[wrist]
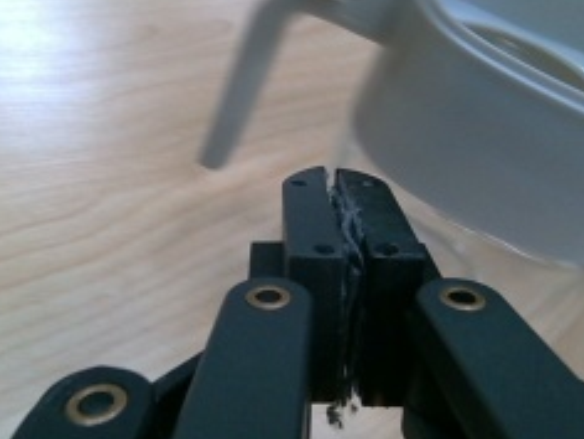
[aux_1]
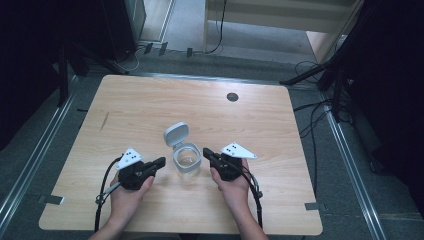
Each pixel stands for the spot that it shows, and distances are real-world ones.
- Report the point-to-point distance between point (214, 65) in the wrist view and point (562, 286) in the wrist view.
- Just about 18.1 cm.
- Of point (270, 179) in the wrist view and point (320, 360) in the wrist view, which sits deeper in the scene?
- Point (270, 179) in the wrist view is the farther one.
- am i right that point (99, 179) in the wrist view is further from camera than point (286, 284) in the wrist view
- Yes.
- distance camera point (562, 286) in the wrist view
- The camera is 22.4 cm from point (562, 286) in the wrist view.
